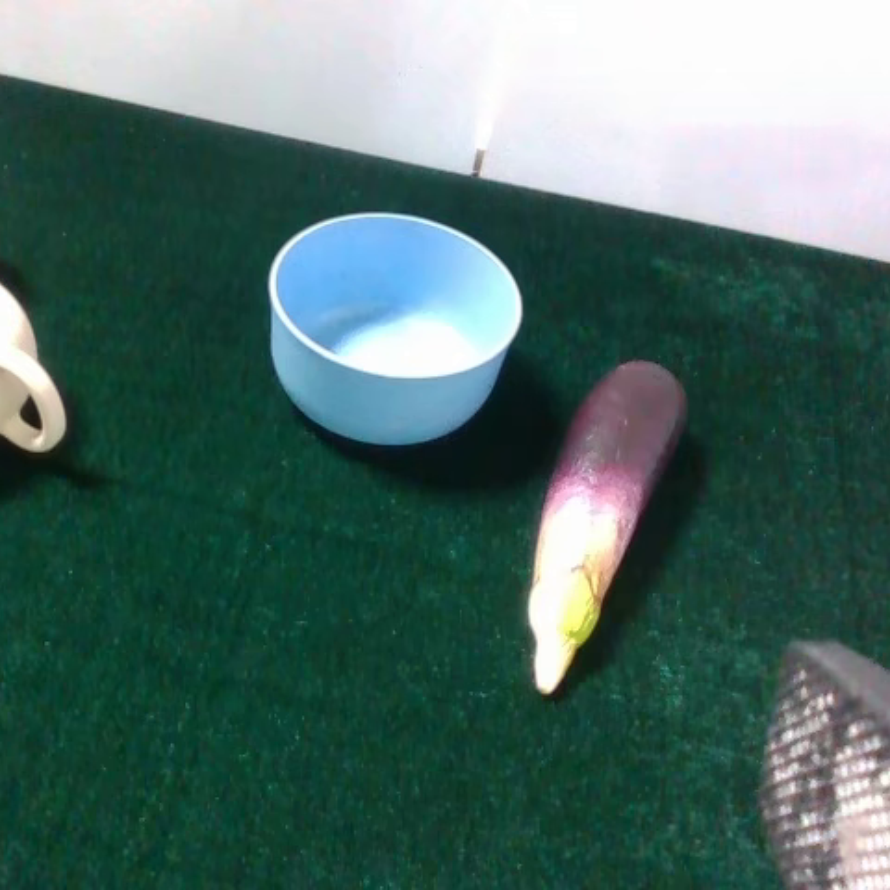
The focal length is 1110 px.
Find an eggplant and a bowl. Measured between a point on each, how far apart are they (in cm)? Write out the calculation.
Eggplant: pixel (620, 445), depth ≈ 47.1 cm
Bowl: pixel (397, 314), depth ≈ 56.7 cm
Offset across the image ≈ 10.8 cm
Depth offset = 56.7 - 47.1 = 9.6 cm
Distance = √(offset across the image² + depth offset²) = √(10.8² + 9.6²) = 14.4 cm
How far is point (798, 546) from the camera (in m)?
0.491
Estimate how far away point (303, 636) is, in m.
0.439
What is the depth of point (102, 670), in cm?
42.1
